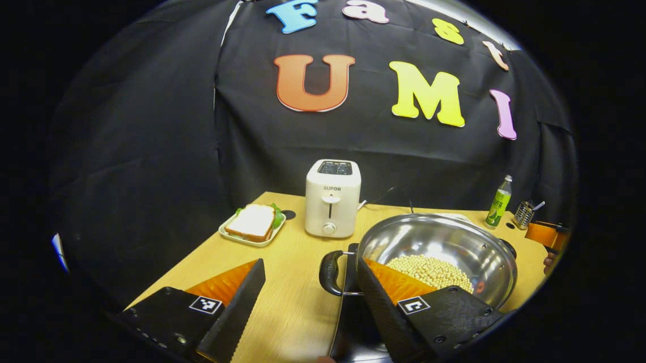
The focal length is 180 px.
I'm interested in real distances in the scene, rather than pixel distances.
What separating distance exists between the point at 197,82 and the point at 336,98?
56.9 centimetres

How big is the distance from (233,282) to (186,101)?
727 mm

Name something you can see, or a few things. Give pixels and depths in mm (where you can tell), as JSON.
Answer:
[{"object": "white toaster", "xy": [332, 198], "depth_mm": 367}, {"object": "steel pot", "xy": [454, 244]}, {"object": "sandwich", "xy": [253, 223], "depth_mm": 385}]

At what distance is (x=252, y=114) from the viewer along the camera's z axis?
628 millimetres

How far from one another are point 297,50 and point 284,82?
0.601 ft

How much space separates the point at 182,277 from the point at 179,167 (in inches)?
18.67

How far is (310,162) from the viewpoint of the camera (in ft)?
2.220

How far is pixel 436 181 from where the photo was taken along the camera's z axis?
65.7cm

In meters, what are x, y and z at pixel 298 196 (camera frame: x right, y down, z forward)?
(-0.087, 0.061, 0.653)

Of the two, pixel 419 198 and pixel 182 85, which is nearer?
pixel 182 85

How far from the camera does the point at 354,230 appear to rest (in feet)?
1.484

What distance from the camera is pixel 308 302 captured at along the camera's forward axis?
223 millimetres

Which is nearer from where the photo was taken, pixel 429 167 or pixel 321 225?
pixel 321 225

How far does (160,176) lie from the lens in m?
0.433

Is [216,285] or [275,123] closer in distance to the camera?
[216,285]

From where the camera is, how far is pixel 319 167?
45.6 centimetres

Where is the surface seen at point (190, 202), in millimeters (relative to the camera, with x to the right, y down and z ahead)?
(-508, 89, 558)

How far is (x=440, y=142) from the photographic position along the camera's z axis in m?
0.616
